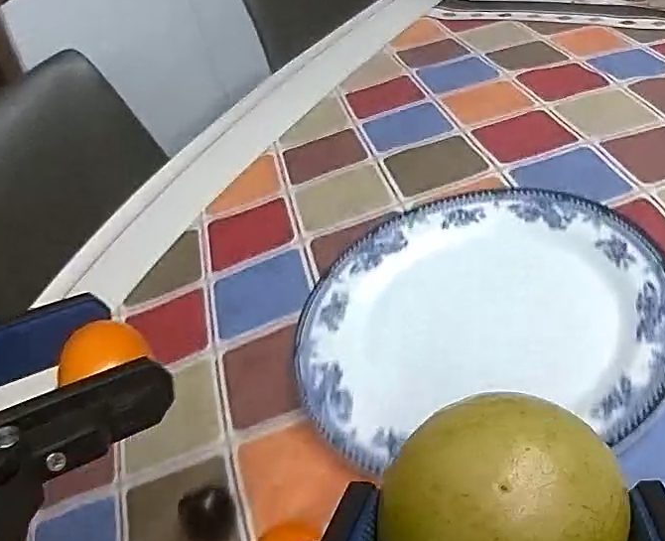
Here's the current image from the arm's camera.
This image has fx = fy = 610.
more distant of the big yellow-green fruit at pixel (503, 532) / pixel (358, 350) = pixel (358, 350)
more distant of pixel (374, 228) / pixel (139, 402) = pixel (374, 228)
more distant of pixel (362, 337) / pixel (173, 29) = pixel (173, 29)
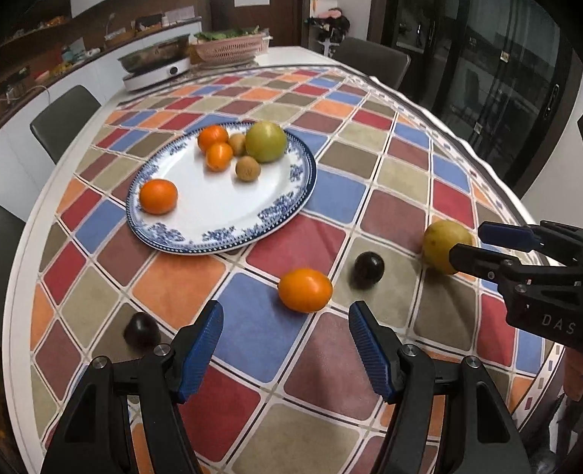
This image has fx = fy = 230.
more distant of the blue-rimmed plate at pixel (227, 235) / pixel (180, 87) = pixel (180, 87)
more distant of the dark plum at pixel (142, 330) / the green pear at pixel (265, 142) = green pear
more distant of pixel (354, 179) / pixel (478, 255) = pixel (354, 179)
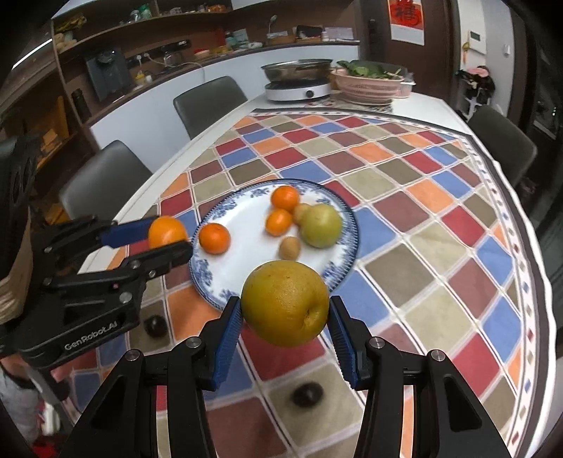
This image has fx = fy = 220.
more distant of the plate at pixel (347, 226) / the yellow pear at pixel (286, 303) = plate
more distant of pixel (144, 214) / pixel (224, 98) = pixel (224, 98)
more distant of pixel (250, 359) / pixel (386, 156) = pixel (386, 156)
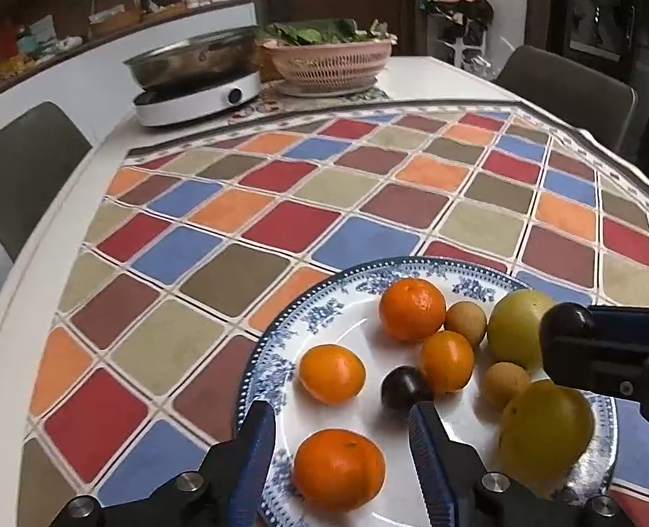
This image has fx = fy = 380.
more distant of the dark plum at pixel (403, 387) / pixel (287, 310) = pixel (287, 310)
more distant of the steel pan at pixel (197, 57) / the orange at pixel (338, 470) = steel pan
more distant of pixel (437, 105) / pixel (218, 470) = pixel (437, 105)
